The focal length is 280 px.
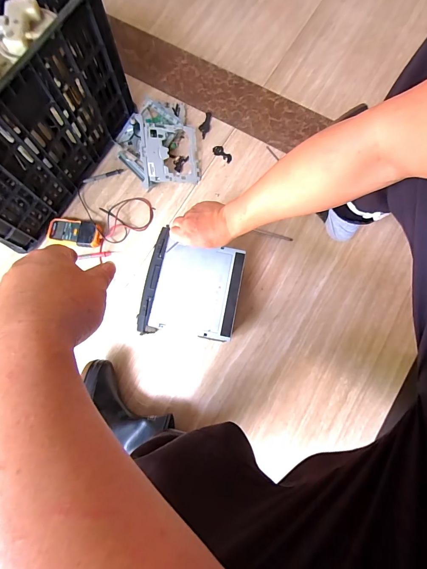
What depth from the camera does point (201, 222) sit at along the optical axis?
1.587 feet

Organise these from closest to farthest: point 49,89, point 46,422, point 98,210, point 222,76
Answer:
point 46,422 → point 49,89 → point 98,210 → point 222,76

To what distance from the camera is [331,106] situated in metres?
0.781

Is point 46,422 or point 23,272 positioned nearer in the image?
point 46,422

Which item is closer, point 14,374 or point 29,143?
point 14,374

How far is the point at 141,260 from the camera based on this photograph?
685 millimetres

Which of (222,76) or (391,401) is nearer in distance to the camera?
(391,401)

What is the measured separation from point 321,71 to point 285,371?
2.699 ft

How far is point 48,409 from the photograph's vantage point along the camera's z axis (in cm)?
12.4

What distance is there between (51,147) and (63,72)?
14.1cm

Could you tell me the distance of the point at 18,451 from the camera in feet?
0.372

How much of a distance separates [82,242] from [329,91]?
0.773 meters

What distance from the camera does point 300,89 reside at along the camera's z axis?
79.0cm

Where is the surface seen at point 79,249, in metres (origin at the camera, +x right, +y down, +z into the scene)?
(-0.325, -0.086, 0.689)

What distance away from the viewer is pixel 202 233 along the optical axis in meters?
0.486

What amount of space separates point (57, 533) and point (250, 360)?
21.62 inches

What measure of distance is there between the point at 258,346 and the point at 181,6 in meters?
1.121

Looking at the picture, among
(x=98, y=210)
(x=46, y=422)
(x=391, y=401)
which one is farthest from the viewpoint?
(x=98, y=210)

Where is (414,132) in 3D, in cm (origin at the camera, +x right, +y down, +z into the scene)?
(17.6, -13.3, 24.9)

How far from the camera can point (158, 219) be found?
694mm

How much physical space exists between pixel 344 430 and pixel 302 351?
17.4 cm

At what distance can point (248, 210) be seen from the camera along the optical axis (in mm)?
428

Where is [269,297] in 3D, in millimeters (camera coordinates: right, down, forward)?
(129, 31, 653)
